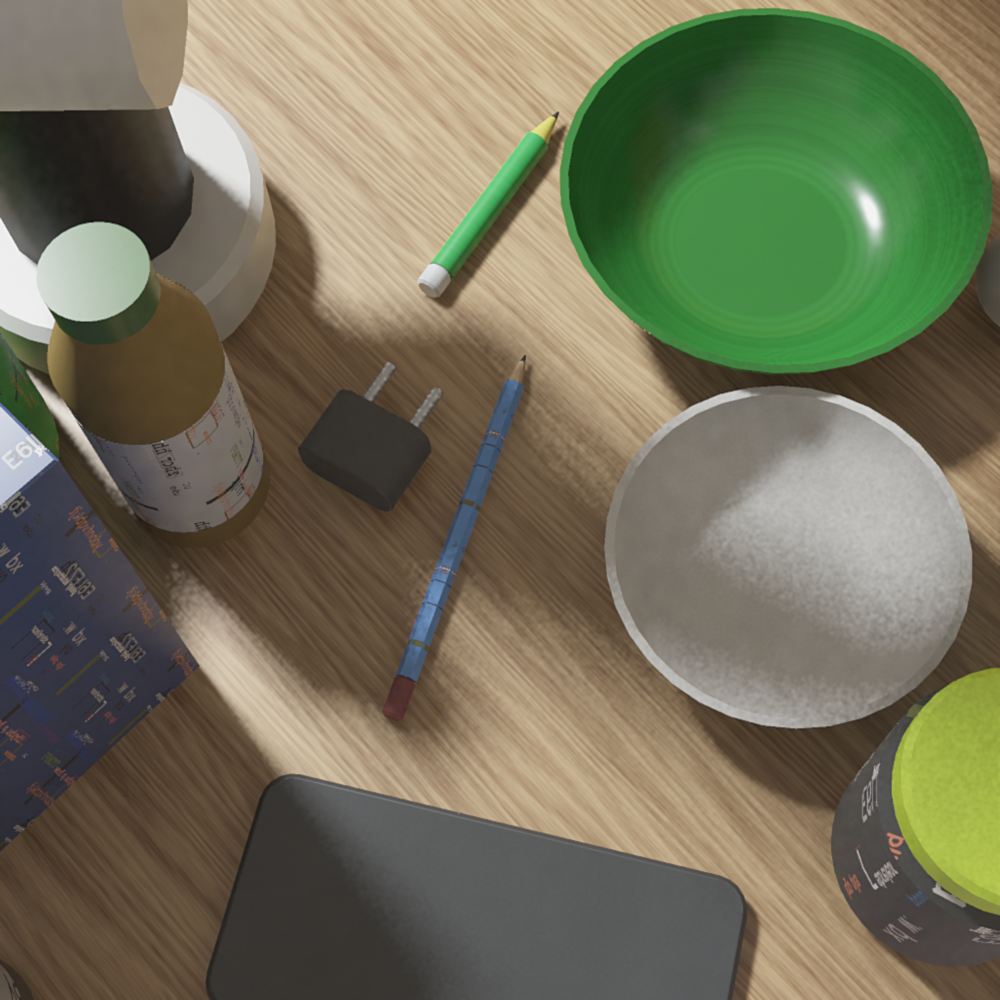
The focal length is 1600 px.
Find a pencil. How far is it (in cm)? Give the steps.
Position in the image: (454, 546)
Edges: (390, 719), (525, 355)
Span in pixels = √((525 - 390)² + (719 - 355)²) = 388 px
Actual span ≈ 13.8 cm
Depth = focal length · actual span / span in pixels = 1600 · 13.8 / 388 = 56.9 cm
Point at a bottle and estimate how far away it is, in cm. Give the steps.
Position in the image: (151, 388)
Edges: (80, 426), (220, 341)
Span in pixels = √((220 - 80)² + (426 - 341)²) = 164 px
Actual span ≈ 4.7 cm
Depth = focal length · actual span / span in pixels = 1600 · 4.7 / 164 = 45.9 cm
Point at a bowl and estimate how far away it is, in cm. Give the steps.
Position in the image: (788, 557)
Edges: (609, 512), (967, 602)
Span in pixels = √((967 - 609)² + (602 - 512)²) = 369 px
Actual span ≈ 11.4 cm
Depth = focal length · actual span / span in pixels = 1600 · 11.4 / 369 = 49.4 cm
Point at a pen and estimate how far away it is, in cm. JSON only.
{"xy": [486, 209], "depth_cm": 58.1}
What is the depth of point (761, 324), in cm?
56.6
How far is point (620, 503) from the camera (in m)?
0.509
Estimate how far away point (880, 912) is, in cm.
46.0
